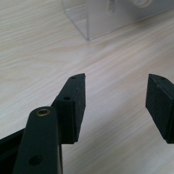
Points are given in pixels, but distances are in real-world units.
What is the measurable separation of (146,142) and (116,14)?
136 millimetres

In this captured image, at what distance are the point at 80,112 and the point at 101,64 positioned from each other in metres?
0.086

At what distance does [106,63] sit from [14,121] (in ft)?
0.335

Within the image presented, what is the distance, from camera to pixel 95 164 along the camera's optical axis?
0.118m

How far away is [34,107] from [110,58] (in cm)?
9.2

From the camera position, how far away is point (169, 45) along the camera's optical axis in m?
0.181

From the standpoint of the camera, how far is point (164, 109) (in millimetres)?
80

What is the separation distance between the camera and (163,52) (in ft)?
0.574

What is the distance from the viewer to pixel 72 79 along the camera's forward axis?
0.101 m

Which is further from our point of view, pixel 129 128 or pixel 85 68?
pixel 85 68

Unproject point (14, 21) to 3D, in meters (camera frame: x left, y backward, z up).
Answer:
(0.089, -0.206, 0.081)

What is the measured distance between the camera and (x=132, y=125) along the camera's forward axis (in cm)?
13.2

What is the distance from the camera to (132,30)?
0.195 m

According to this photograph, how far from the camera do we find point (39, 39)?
189 mm

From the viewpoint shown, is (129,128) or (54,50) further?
(54,50)

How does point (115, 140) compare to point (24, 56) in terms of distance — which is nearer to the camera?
point (115, 140)

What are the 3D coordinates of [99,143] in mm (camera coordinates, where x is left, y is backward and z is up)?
(-10, -126, -45)
